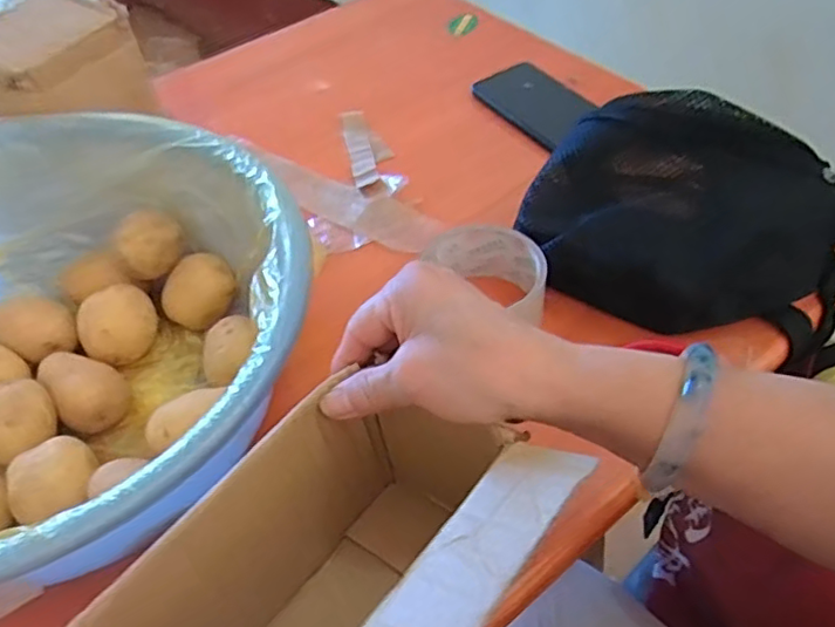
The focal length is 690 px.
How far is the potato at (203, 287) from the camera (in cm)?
48.7
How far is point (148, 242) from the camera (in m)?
0.45
